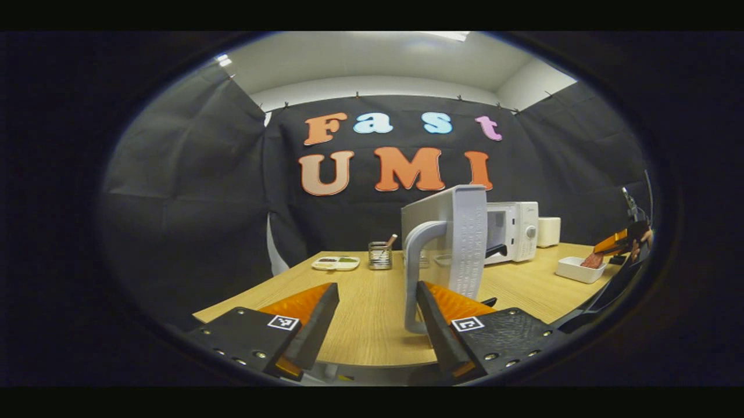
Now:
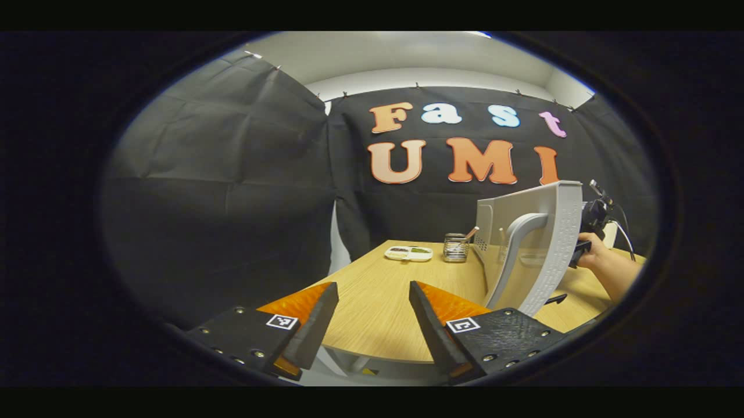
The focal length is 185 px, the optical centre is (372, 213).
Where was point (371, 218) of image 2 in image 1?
[306, 231]
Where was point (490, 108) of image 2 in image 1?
[424, 115]
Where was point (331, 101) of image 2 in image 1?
[272, 112]
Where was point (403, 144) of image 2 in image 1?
[332, 155]
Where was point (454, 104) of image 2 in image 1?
[388, 113]
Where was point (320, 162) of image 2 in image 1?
[253, 175]
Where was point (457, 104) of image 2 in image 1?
[391, 113]
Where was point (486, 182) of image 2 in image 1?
[413, 190]
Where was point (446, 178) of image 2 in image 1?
[373, 188]
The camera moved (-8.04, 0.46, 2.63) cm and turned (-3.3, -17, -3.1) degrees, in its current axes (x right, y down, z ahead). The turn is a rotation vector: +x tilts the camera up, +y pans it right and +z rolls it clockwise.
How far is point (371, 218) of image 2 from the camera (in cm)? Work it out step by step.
Same point in image 1: (306, 231)
Lens distortion: small
Corrected for the turn = (306, 231) rotated by (3.3, 17, 3.1) degrees = (363, 218)
Shift in x = 363 - 371 = -8 px, too small to triangulate
Depth by eye ≈ 114.2 cm
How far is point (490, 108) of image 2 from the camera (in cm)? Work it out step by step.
Same point in image 1: (424, 115)
Lens distortion: too large to triangulate
Depth by eye ≈ 79.7 cm
